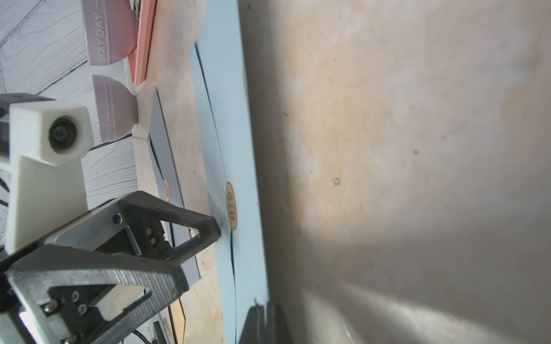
Of the point at (211, 289) and the point at (77, 337), the one with the larger depth is the point at (211, 289).
The distance between the lens and the point at (416, 71) is 6 cm.
The scene depth at the point at (33, 136) is 13 cm.
